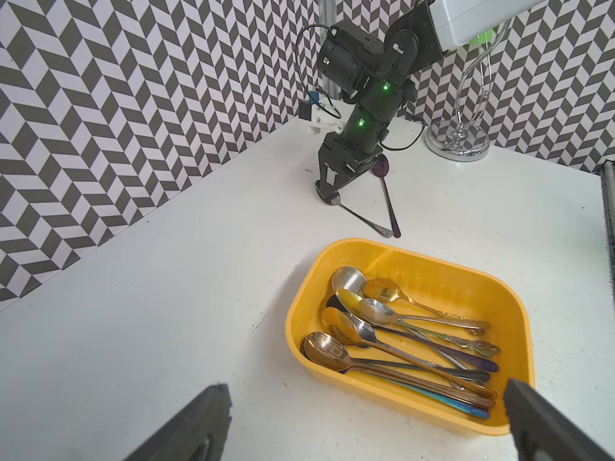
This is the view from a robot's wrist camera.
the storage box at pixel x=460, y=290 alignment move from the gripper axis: Right by 141 millimetres; down by 144 millimetres
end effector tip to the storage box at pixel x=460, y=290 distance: 298 millimetres
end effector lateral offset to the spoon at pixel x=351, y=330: Right by 7 millimetres
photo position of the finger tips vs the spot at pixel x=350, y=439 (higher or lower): Higher
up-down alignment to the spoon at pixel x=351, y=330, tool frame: Down by 167 millimetres
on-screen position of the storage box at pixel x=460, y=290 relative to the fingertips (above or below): Above
